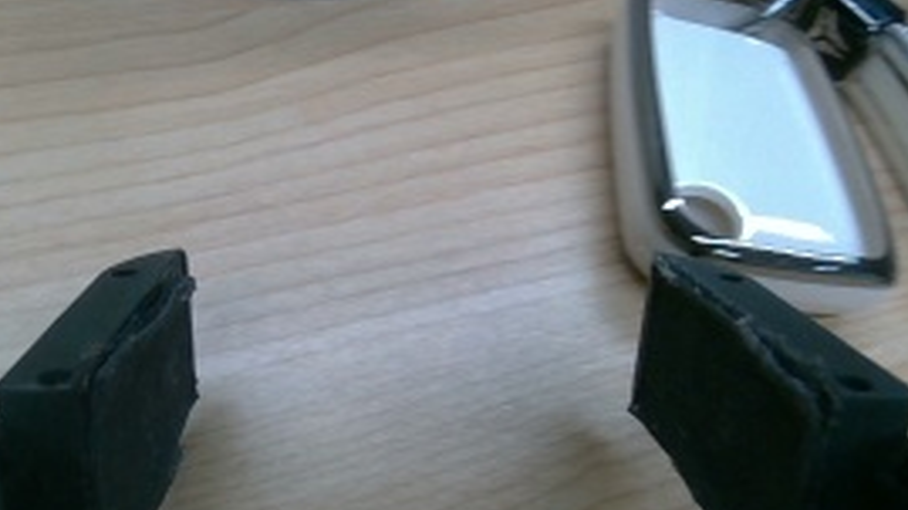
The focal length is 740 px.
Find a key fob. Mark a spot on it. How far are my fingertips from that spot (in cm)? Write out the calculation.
Where the fingertips would meet: at (410, 309), depth ≈ 11.4 cm
Key fob: at (747, 194), depth ≈ 11.9 cm
Ahead = object depth - fingertip depth = 11.9 - 11.4 = 0.5 cm
Right of the fingertips ≈ 5.6 cm
Down from the fingertips ≈ -1.8 cm
Straight-line distance = sqrt(ahead^2 + right^2 + down^2) = sqrt(0.5^2 + 5.6^2 + (-1.8)^2) = 5.9 cm
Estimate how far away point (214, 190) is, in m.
0.131
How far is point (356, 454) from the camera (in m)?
0.107
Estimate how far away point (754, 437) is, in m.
0.072
